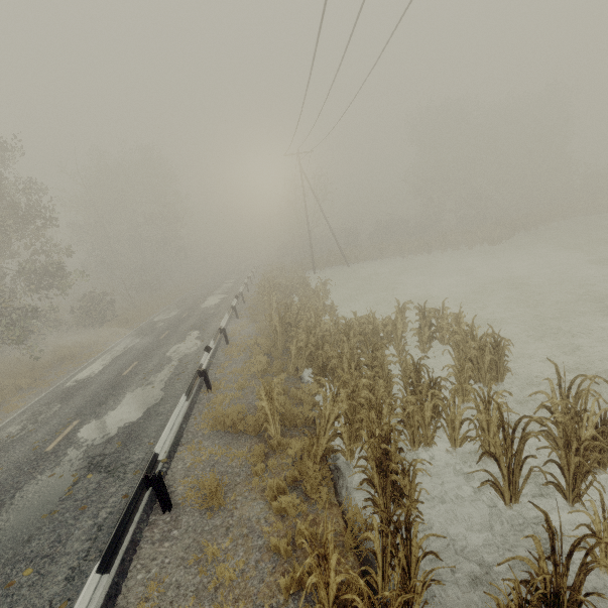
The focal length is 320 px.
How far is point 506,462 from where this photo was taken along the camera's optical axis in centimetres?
520

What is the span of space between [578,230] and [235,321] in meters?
30.8

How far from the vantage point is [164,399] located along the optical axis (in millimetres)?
10825

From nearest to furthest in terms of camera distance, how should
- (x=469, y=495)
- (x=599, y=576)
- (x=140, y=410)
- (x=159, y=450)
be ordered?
(x=599, y=576) < (x=469, y=495) < (x=159, y=450) < (x=140, y=410)

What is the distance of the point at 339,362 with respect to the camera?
946 cm

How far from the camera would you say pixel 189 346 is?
16.3 meters

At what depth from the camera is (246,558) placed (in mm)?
5076

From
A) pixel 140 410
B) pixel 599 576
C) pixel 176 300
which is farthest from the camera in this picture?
pixel 176 300

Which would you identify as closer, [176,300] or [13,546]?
[13,546]

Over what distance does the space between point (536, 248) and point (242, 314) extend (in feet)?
75.8

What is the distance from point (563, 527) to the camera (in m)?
4.98

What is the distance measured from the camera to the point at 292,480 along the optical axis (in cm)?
637

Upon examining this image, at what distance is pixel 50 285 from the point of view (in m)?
20.1

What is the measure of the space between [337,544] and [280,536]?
94 cm

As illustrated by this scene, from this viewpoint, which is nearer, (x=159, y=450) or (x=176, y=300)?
(x=159, y=450)

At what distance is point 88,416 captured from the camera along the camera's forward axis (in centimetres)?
1055

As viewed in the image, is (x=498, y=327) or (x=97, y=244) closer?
(x=498, y=327)

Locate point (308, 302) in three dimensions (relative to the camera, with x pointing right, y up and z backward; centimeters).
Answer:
(19, 4, -1719)

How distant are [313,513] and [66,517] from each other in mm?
5006
